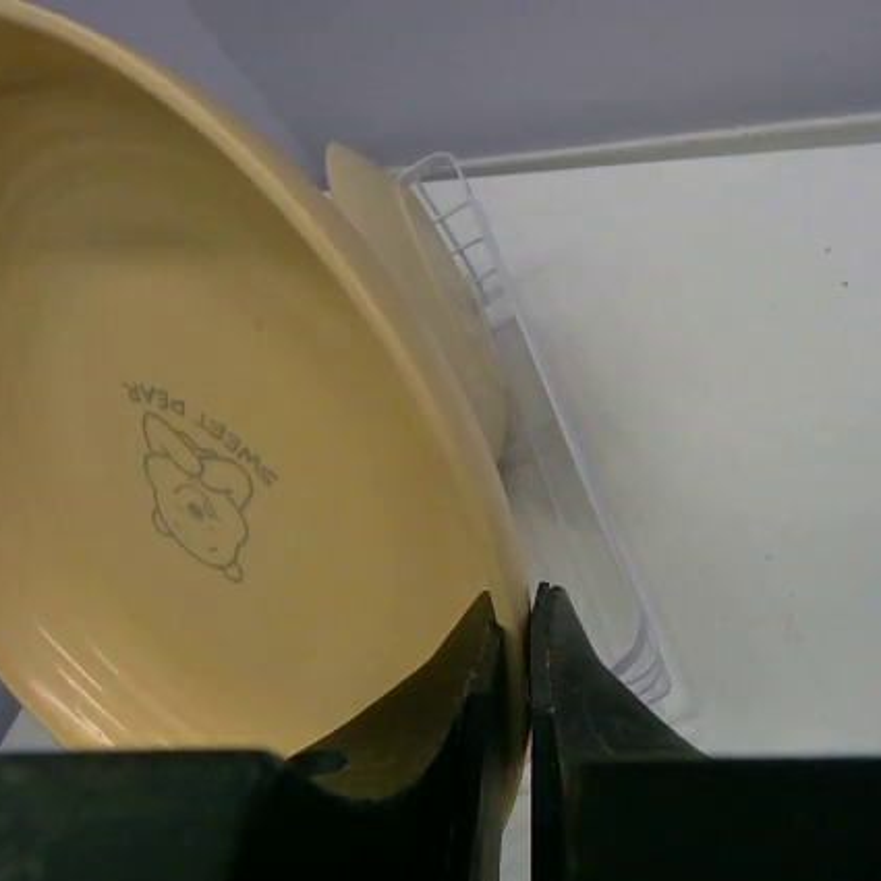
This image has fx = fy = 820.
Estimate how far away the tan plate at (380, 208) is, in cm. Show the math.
Physical size ~ 17.2 cm
Edge pixels: (342, 146), (505, 405)
Size in pixels = sqrt((505 - 342)**2 + (405 - 146)**2) = 306 px
Distance = focal length * physical size / size in pixels = 820 * 17.2 / 306 = 46.1 cm
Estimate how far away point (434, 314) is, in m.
0.418
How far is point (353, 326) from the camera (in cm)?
14.5
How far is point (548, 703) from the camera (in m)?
0.092
